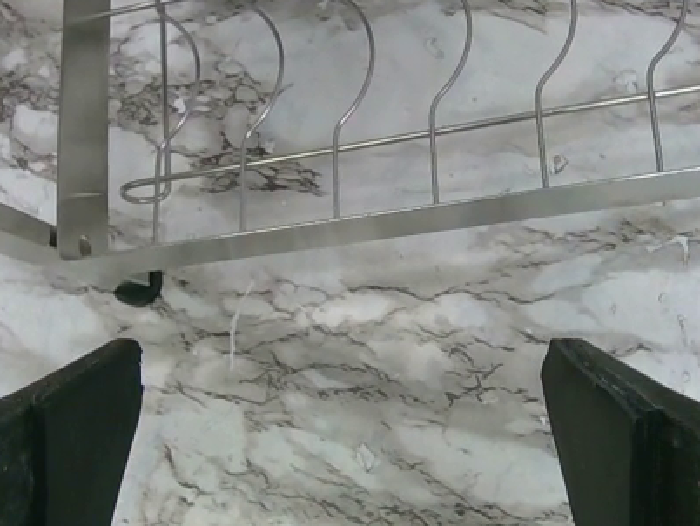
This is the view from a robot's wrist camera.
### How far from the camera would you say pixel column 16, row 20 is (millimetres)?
386 millimetres

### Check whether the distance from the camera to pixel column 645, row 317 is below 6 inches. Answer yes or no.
No

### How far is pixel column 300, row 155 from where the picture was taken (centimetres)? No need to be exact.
32 centimetres

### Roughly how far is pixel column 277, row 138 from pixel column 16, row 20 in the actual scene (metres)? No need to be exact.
0.18 metres

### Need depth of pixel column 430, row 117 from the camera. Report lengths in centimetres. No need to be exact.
30 centimetres

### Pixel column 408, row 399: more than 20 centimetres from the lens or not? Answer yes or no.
Yes

